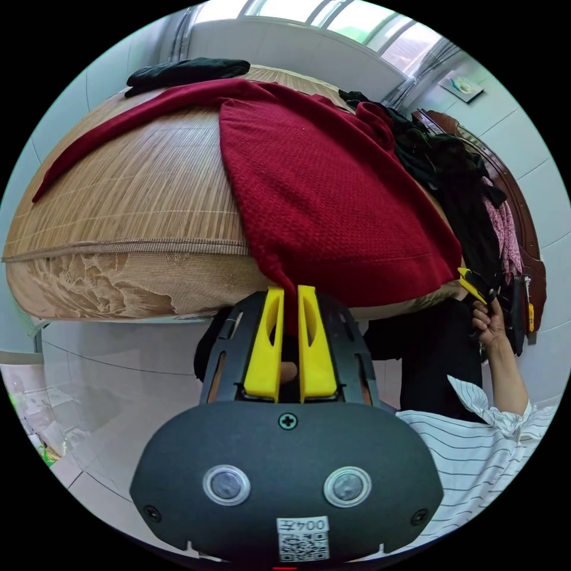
What's the distance from my viewpoint to the surface at x=191, y=215? 5.4 inches
Guess how far the surface at x=349, y=191 is from the lens. 7.9 inches
Depth to the surface at x=171, y=241, please. 5.0 inches
What is the depth value of the surface at x=408, y=217? 9.5 inches
Could you estimate how much farther the surface at x=427, y=217 is from the camera than the surface at x=200, y=241? 4.6 inches
What's the distance to the surface at x=342, y=168 from the camera position? 8.5 inches
